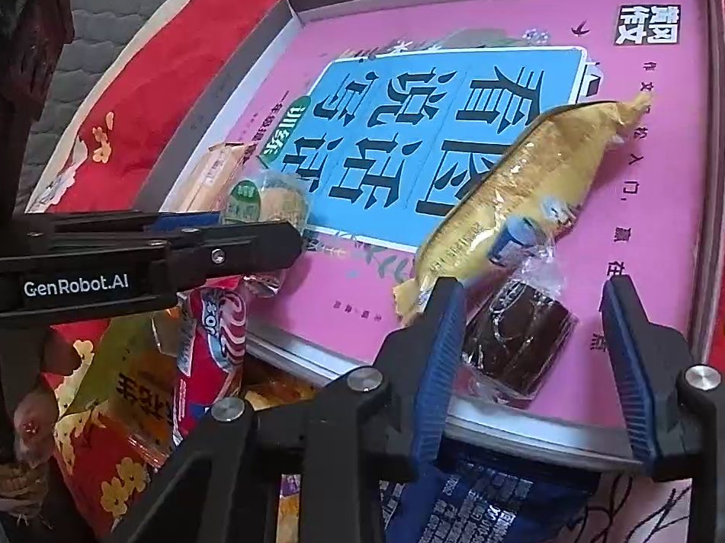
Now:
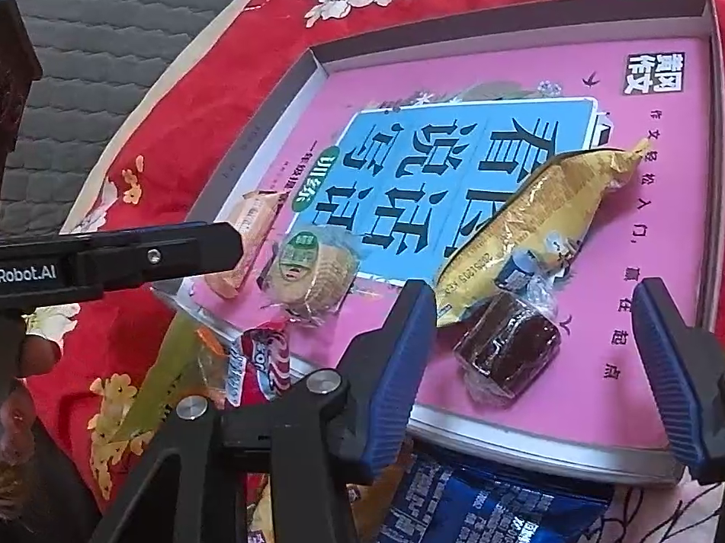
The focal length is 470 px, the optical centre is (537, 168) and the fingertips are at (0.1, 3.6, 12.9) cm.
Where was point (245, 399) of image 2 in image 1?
[196, 368]
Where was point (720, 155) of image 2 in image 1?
[720, 111]
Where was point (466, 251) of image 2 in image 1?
[453, 220]
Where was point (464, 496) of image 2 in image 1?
[433, 480]
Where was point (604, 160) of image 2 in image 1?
[605, 113]
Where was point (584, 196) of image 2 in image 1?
[582, 154]
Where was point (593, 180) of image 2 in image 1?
[592, 136]
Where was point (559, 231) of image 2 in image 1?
[556, 195]
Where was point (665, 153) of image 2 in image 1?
[659, 106]
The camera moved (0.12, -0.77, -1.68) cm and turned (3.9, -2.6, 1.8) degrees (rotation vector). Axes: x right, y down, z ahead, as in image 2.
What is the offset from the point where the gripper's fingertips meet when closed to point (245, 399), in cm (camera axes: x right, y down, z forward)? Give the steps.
Match in image 1: (196, 368)
Lens distortion: too large to triangulate
Depth by eye: about 12.8 cm
Right of the camera: about -10.4 cm
Down from the camera: about 8.2 cm
Offset = (right, down, depth) - fingertips = (-10.4, 8.2, 12.8) - (0.1, 3.6, 12.9) = (-10.5, 4.6, -0.1) cm
Between the fingers? no
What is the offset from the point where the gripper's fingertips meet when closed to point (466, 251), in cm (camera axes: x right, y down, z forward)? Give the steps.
Match in image 1: (453, 220)
Lens distortion: too large to triangulate
Depth by eye: about 17.0 cm
Right of the camera = (x - centre x) * depth / focal length = (466 - 537) * 17.0 / 470 = -2.6 cm
Down from the camera = (y - centre y) * depth / focal length = (251 - 168) * 17.0 / 470 = 3.0 cm
Offset = (right, down, depth) - fingertips = (-2.6, 3.0, 17.0) - (0.1, 3.6, 12.9) = (-2.7, -0.6, 4.1) cm
Between the fingers? no
